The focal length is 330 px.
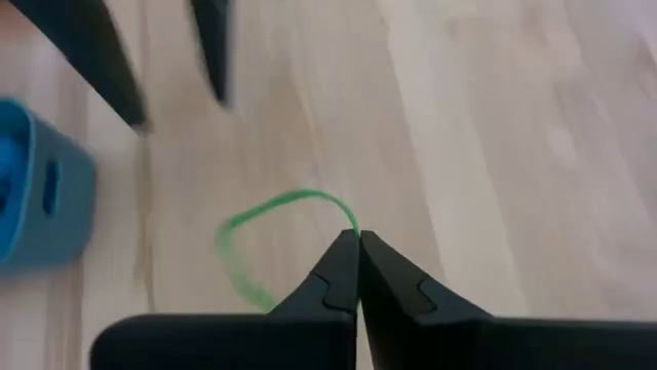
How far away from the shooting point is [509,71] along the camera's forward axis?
0.794ft

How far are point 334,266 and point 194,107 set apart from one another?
0.691 feet

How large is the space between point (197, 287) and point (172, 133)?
11.1 centimetres

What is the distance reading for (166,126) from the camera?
9.56 inches

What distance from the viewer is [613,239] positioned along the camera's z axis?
0.21m

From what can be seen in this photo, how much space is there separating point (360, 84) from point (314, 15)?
71mm

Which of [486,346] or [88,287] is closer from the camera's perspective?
[486,346]

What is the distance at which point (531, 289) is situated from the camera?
205mm

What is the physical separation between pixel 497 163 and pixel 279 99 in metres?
0.16

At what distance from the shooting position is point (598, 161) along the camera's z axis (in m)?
0.22

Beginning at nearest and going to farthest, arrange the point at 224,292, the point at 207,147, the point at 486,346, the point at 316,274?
the point at 486,346 → the point at 316,274 → the point at 224,292 → the point at 207,147

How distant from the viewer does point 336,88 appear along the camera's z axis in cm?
24.4

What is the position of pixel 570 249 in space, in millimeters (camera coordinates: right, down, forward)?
(153, 40, 210)

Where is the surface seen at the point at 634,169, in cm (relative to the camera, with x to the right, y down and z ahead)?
(20.4, -1.2, 22.1)

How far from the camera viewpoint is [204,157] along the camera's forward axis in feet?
0.77

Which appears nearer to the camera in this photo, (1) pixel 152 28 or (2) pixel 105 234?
(2) pixel 105 234

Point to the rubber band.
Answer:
(269, 231)

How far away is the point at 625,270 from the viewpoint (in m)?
0.20
